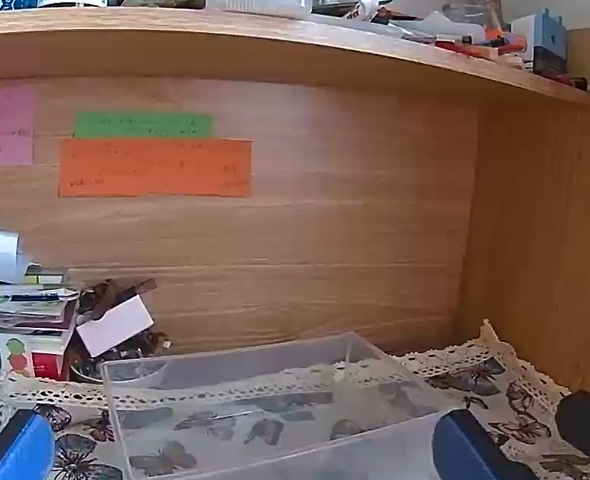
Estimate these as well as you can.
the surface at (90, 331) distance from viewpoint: 40 cm.
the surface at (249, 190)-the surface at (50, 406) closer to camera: The surface at (50, 406).
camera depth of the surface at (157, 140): 46 cm.
